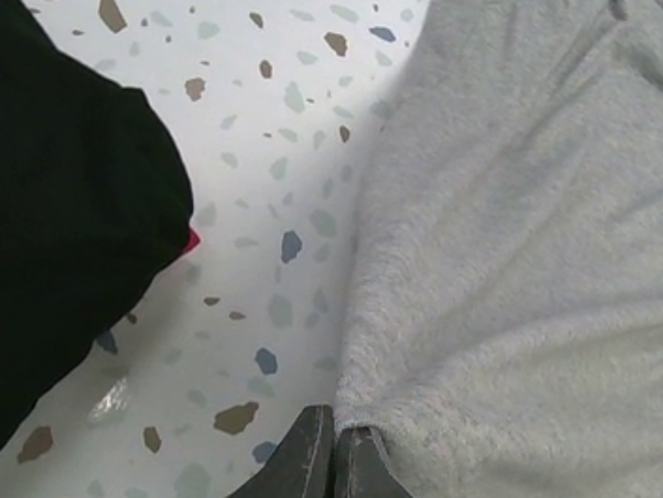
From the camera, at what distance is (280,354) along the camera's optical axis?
0.419 meters

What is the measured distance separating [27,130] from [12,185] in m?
0.030

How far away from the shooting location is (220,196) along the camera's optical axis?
446 mm

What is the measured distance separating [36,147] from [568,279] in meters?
0.344

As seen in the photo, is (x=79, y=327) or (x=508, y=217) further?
(x=508, y=217)

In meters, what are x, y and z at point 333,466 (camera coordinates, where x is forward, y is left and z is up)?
(0.113, 0.000, -0.034)

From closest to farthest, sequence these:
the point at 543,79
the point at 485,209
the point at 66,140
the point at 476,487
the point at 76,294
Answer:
the point at 76,294
the point at 66,140
the point at 476,487
the point at 485,209
the point at 543,79

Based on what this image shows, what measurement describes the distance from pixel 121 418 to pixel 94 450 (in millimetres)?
20

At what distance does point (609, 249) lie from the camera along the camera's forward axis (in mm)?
519

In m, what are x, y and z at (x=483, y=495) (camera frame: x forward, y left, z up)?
(0.421, -0.091, -0.147)

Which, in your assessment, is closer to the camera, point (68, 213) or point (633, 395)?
point (68, 213)

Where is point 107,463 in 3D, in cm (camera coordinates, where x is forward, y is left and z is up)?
(36.9, 11.3, -10.9)

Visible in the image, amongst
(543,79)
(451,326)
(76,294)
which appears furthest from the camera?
(543,79)

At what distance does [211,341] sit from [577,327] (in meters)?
0.238

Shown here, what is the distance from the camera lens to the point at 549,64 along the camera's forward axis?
57.0 cm

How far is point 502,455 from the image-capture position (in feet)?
1.391

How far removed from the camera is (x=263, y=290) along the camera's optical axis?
43.1cm

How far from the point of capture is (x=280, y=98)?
19.12 inches

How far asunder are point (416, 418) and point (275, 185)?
166mm

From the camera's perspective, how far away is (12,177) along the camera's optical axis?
1.037ft

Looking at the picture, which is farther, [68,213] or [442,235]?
[442,235]

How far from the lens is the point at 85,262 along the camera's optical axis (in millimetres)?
306

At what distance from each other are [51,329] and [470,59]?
373 millimetres
